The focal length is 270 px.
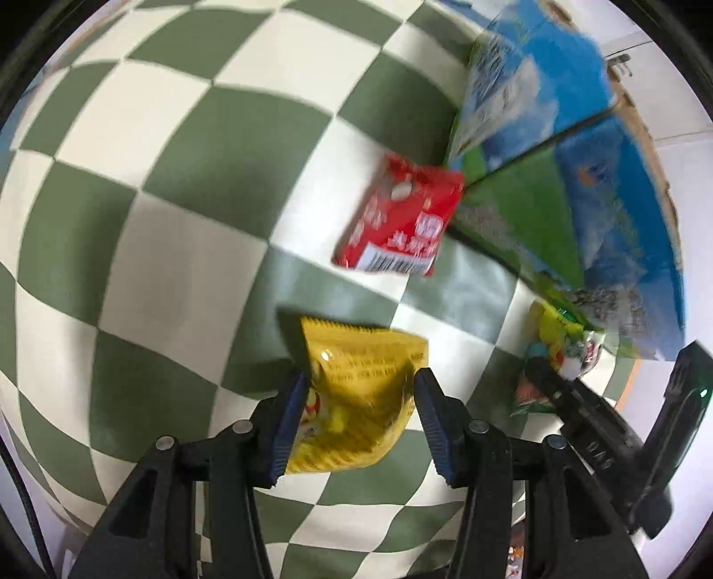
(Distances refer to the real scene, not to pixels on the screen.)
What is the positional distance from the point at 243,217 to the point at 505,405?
22.3 centimetres

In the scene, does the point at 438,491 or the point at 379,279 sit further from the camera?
the point at 438,491

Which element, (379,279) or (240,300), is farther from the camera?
(379,279)

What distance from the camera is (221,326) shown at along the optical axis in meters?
0.116

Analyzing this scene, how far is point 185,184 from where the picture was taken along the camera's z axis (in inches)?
4.04

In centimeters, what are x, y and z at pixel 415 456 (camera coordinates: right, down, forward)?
(4.1, 11.2, 17.1)

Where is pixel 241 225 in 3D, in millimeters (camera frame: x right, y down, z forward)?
(-53, -34, 114)

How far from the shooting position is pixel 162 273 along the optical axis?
103 mm

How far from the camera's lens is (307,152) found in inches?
4.79

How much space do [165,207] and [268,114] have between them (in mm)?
68

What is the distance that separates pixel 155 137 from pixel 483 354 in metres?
0.236

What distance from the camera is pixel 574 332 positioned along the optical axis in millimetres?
162

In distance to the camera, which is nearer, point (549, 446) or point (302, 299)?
point (549, 446)

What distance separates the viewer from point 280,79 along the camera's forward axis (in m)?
0.109

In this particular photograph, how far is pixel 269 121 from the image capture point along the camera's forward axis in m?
0.111

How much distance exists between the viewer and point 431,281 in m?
0.153

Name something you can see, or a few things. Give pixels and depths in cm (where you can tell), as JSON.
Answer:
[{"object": "blue cardboard box", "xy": [579, 156]}, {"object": "red carton", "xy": [398, 225], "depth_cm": 12.9}, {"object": "yellow snack packet", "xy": [356, 401], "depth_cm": 11.8}]

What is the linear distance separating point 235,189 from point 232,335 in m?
0.068
